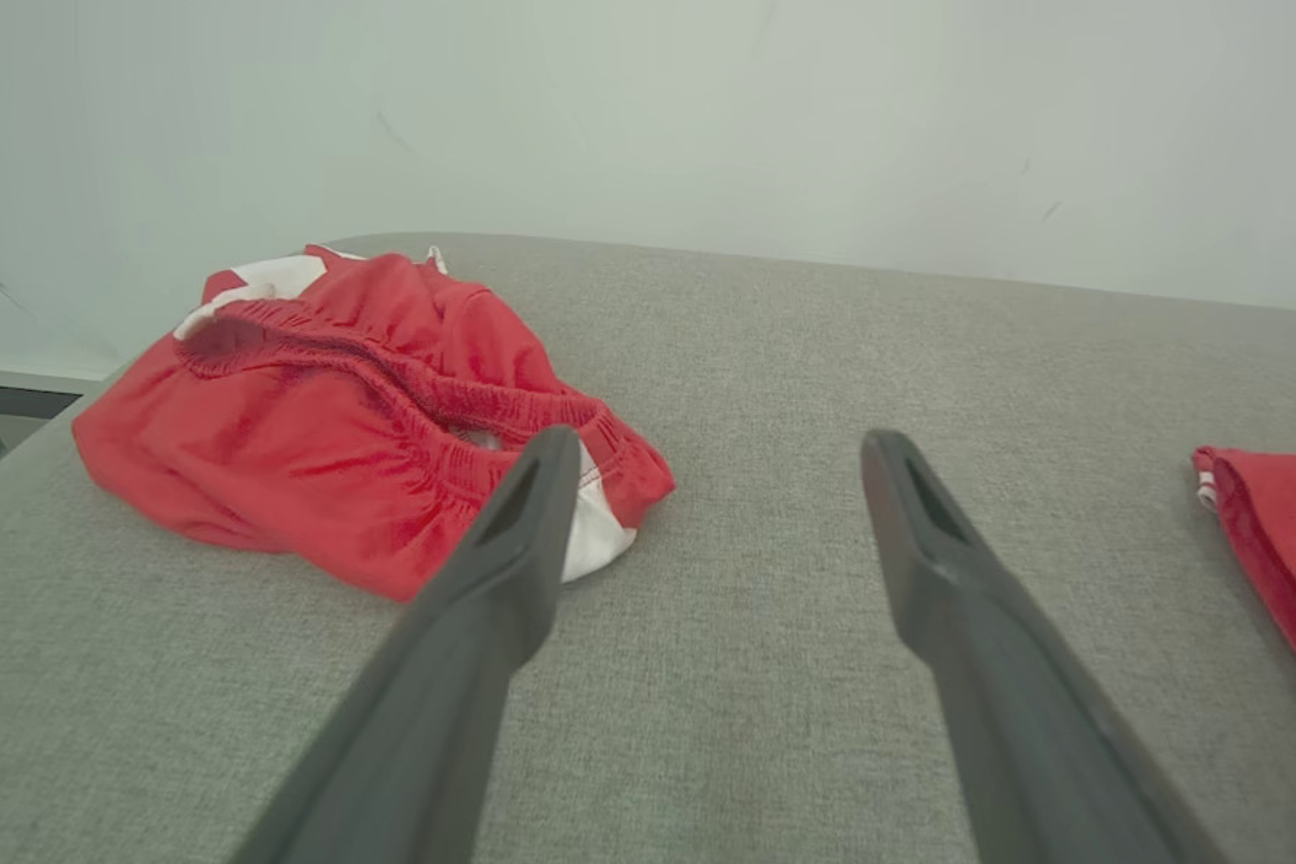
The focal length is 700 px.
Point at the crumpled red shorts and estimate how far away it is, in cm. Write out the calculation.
Location: (348, 428)
Edge pixels: (287, 552), (513, 313)
Size in pixels = √((513 − 287)² + (552 − 313)²) = 329 px
True size ≈ 11.2 cm
Depth = focal length × true size ÷ size in pixels = 700 × 11.2 ÷ 329 = 23.8 cm
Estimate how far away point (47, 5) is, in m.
0.566
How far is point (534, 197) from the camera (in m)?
0.635
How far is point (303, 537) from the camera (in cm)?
21.0
